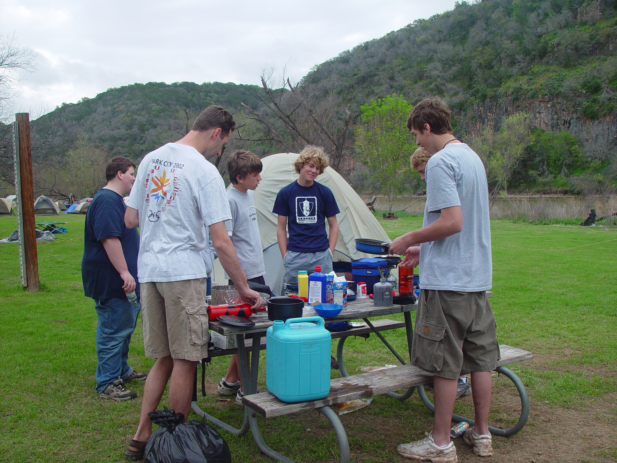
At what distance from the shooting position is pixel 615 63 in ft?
159

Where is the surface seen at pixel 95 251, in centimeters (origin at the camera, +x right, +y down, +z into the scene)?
(-153, 14, 316)

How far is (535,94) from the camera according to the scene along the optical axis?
5194cm

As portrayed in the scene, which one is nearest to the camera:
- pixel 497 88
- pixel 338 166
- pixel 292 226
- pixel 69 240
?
pixel 292 226

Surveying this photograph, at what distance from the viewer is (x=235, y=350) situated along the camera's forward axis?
2.97 meters

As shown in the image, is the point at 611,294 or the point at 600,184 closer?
the point at 611,294

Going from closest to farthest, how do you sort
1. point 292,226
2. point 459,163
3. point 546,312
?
1. point 459,163
2. point 292,226
3. point 546,312

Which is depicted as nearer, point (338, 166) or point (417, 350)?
point (417, 350)

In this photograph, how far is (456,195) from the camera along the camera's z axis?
210cm

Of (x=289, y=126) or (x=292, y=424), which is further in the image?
(x=289, y=126)

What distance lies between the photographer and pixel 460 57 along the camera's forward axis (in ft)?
225

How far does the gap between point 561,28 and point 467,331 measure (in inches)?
2907

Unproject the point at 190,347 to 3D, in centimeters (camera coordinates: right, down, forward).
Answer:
(-58, 57, 216)

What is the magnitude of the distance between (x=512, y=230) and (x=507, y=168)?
67.1ft

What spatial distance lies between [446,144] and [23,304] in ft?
20.7

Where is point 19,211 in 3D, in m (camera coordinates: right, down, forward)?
(-4.15, -0.29, 6.33)

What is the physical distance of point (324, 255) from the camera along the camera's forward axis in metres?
3.89

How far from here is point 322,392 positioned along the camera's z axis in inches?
82.6

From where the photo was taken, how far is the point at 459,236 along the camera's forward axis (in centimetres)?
218

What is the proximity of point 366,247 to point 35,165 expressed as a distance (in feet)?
67.9

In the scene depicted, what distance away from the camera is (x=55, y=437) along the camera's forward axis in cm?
261

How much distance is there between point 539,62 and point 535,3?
803 inches

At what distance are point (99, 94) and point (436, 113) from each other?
2501 inches
